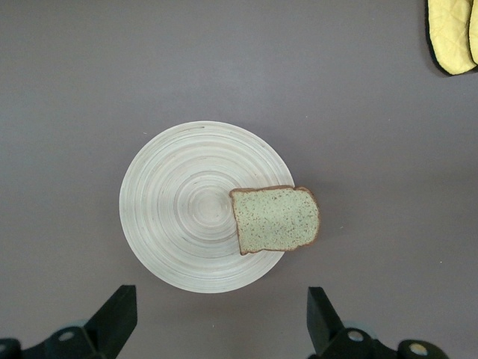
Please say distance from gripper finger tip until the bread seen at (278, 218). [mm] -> It measures 322 mm.
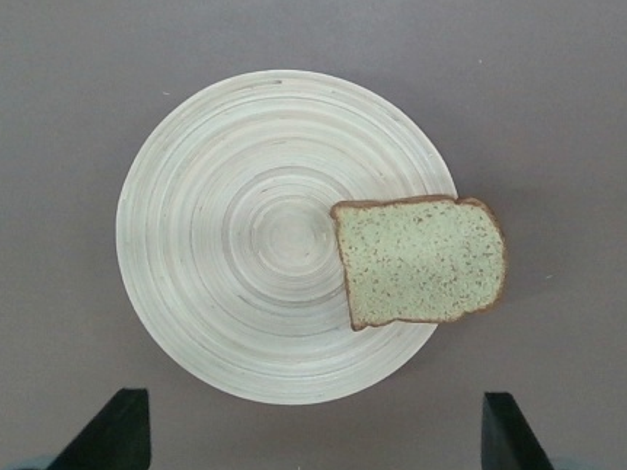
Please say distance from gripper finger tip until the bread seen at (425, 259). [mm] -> It measures 322 mm.
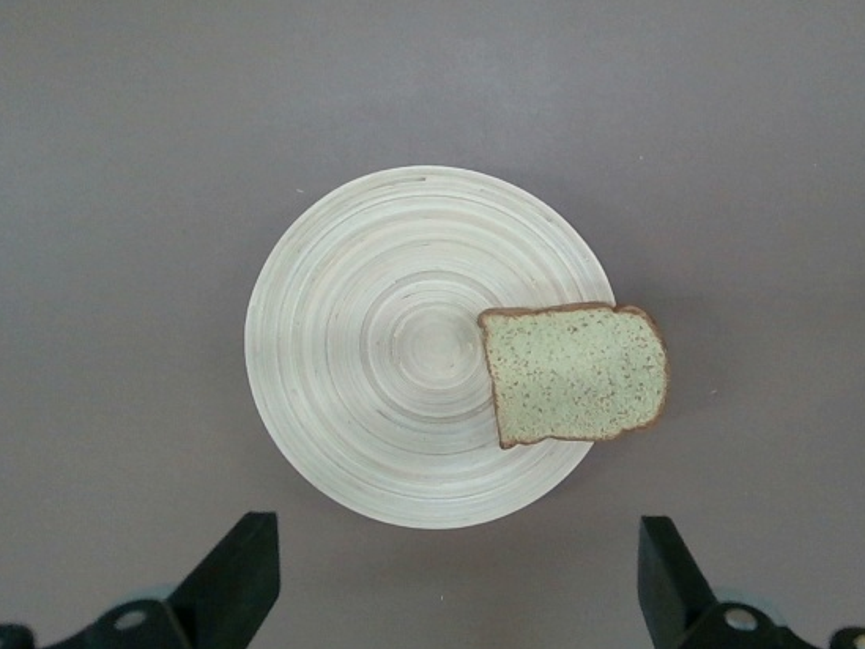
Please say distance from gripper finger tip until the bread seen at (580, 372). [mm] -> It measures 322 mm.
